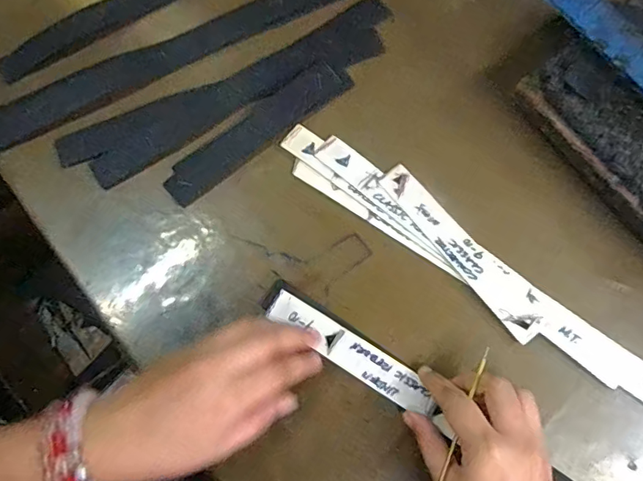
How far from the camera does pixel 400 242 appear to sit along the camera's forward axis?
37.8 centimetres

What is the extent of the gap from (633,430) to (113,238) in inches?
16.29

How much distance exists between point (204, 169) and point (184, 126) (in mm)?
43

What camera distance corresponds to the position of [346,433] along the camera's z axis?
1.149ft

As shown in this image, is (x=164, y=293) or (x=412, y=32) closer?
(x=164, y=293)

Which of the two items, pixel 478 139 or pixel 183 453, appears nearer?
pixel 183 453

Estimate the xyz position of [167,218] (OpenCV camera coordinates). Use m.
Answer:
(-0.124, -0.018, 0.389)

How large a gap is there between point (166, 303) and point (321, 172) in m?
0.160

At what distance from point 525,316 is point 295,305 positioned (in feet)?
0.565

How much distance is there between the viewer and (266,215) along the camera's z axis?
1.278 ft

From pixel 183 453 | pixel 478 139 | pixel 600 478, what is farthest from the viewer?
pixel 478 139

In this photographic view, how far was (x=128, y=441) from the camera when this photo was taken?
27.6 cm

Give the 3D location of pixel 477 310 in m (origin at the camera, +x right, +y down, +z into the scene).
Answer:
(0.118, 0.053, 0.364)

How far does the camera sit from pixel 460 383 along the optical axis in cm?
33.5

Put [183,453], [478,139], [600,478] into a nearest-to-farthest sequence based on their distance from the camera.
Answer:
[183,453], [600,478], [478,139]

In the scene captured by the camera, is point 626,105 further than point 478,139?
No

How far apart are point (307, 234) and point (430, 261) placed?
0.099 meters

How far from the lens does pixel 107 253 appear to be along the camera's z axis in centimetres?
37.8

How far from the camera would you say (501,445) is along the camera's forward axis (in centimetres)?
27.8

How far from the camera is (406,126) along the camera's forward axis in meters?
0.412

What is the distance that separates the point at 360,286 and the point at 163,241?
16.1 centimetres

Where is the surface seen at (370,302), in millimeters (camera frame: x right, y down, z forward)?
(38, 48, 370)

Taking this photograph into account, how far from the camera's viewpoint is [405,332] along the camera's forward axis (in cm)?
36.5
